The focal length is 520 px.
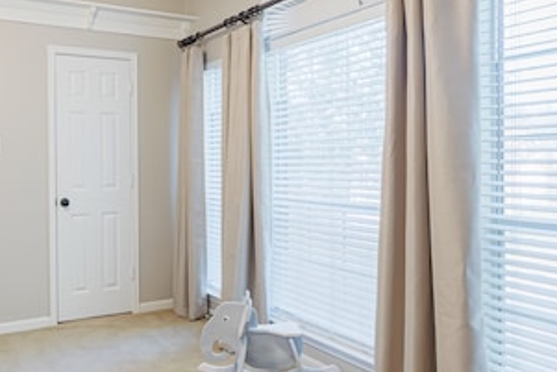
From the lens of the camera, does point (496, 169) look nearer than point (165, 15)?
Yes

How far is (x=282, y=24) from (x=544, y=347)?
6.91 feet

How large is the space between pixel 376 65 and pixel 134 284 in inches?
98.7

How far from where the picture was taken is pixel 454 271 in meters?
2.26

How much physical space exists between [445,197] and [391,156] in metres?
0.31

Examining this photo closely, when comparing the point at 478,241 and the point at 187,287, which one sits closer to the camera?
the point at 478,241

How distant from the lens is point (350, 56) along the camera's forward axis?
2.87 m

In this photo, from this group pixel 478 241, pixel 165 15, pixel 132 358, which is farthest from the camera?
pixel 165 15

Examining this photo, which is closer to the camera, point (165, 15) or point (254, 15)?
point (254, 15)

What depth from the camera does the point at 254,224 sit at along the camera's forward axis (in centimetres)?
339

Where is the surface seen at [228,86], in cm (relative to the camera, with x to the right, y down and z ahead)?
(-35, -67, 350)

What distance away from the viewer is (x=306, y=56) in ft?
10.3

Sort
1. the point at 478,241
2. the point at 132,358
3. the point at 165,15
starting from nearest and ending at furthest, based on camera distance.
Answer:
1. the point at 478,241
2. the point at 132,358
3. the point at 165,15

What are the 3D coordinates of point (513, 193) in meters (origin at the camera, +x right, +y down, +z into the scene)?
(0.86, 0.02, 2.29)

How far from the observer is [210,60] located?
13.1 ft

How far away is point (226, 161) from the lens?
3551mm

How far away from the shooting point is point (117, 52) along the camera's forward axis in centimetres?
388

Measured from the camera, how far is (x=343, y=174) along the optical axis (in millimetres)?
2942

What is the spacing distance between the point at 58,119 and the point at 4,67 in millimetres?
529

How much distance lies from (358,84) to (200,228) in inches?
67.3

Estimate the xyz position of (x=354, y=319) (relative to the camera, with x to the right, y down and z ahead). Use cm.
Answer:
(36, 70, 294)

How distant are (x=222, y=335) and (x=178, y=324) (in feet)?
4.14

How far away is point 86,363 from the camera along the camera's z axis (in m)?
2.99
